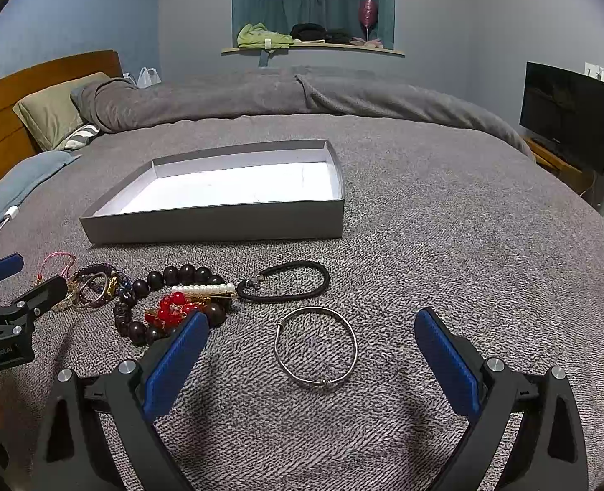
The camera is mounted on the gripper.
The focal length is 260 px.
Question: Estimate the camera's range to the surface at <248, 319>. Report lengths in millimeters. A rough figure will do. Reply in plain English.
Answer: I'd say 154mm.

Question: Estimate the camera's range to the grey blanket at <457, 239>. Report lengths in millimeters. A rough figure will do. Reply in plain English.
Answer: I'd say 210mm.

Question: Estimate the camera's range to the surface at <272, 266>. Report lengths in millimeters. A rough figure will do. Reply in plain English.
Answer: I'd say 196mm.

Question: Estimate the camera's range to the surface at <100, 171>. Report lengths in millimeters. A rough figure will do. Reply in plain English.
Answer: I'd say 452mm.

